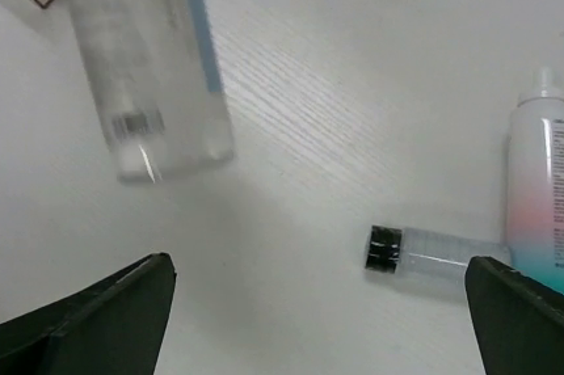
1. If I crop a thin strip at a time from the right side, which of the black cap seen at [383, 241] or the bottle seen at [544, 150] stays in the picture longer?
the black cap
2. From the camera's own point of view, is the black cap seen at [383, 241] toward its right or left?
right
